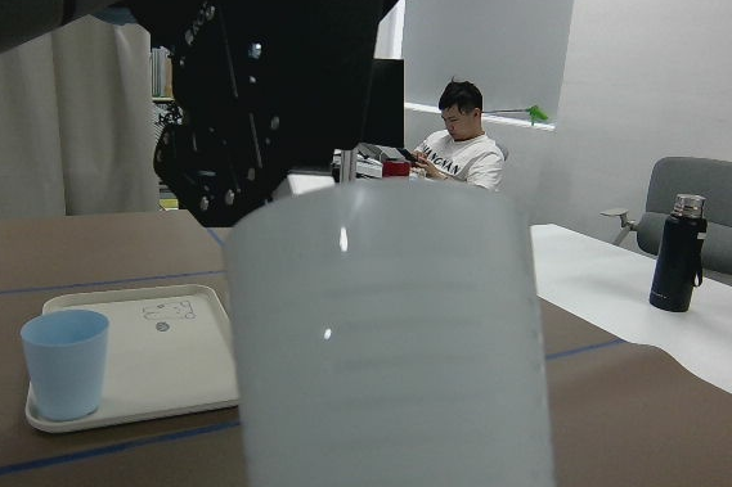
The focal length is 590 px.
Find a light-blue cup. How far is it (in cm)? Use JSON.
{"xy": [70, 379], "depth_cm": 54.1}
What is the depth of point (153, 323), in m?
0.763
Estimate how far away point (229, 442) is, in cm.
53.9
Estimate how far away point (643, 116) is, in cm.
284.4
